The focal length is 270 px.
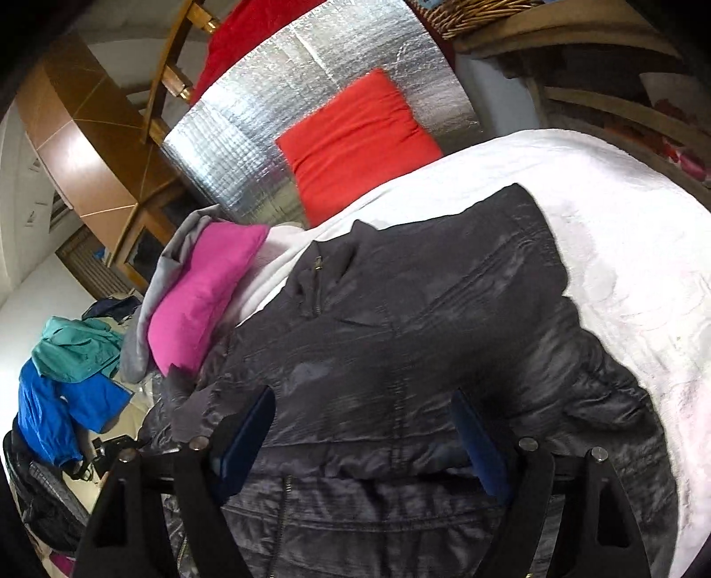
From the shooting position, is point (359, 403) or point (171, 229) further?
point (171, 229)

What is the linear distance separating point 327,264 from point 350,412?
0.796ft

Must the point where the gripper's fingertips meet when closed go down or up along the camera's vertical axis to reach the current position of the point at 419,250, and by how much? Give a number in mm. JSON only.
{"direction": "up", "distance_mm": 101}

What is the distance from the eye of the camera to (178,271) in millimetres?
452

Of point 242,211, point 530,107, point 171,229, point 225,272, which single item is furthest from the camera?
point 242,211

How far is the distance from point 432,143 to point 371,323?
1.952ft

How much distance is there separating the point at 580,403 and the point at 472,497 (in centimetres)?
7.9

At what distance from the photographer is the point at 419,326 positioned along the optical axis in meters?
0.19

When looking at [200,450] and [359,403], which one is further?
[359,403]

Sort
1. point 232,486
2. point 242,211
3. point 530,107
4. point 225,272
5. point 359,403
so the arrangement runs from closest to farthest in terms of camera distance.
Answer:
point 232,486, point 359,403, point 225,272, point 530,107, point 242,211

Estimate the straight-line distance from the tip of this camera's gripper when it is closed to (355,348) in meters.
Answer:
0.08

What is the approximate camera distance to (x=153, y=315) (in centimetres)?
47.4

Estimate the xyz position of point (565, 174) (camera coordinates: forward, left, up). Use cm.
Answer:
(25.3, -27.7, 18.5)

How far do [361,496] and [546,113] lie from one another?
1054mm

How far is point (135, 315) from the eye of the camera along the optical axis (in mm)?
706

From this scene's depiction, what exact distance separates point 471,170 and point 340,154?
384mm

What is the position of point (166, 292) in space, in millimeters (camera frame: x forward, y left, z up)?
(461, 402, 40)

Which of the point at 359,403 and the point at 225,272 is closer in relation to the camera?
the point at 359,403

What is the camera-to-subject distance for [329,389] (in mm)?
193

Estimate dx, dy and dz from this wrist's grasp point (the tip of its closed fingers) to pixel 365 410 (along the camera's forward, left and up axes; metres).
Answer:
(0.037, -0.003, -0.026)

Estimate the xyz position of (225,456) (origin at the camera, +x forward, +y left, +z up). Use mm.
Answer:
(66, 40, -43)

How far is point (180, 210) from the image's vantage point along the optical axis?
0.84 m

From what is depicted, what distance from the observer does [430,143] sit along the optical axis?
58.0 centimetres

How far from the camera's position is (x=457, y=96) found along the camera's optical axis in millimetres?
596

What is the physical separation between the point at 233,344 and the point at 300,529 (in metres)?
0.33

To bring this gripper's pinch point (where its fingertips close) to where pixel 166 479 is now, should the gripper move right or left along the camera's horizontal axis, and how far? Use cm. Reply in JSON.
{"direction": "left", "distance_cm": 6.0}

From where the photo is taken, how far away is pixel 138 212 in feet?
2.25
